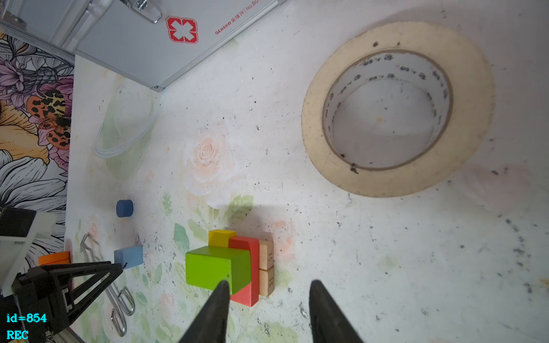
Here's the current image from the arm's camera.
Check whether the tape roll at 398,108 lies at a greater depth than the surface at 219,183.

No.

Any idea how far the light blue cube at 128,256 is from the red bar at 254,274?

251 millimetres.

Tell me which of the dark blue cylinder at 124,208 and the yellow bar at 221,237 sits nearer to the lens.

The yellow bar.

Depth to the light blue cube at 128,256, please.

317 millimetres.

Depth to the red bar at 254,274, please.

197 millimetres.

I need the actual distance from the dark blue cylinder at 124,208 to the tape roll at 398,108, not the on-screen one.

427 millimetres.

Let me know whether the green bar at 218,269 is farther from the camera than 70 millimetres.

Yes.

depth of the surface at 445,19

150 millimetres.

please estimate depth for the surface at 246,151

237 millimetres.

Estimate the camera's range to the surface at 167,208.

309 millimetres.

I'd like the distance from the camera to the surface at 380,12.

172 millimetres.

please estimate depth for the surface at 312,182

196 millimetres.

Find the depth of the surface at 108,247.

399 millimetres.

